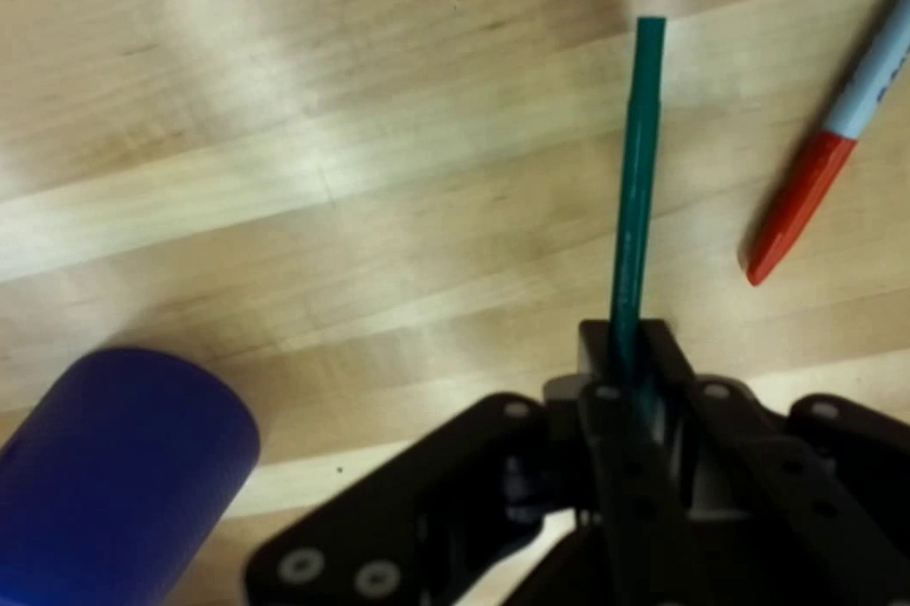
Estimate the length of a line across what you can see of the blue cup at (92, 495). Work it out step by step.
Real span ~ 7.1 cm
Edge pixels: (15, 433), (184, 570)
Span in the image = sqrt((184 - 15)**2 + (570 - 433)**2) = 218 px
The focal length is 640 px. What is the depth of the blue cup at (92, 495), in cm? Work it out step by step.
Distance = focal length * real span / span in the image = 640 * 7.1 / 218 = 20.8 cm
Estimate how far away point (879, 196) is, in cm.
19.9
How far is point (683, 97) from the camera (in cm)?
18.6
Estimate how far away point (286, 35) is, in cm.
18.3
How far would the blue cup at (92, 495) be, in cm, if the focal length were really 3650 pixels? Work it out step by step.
Distance = focal length * real span / span in the image = 3650 * 7.1 / 218 = 118.9 cm
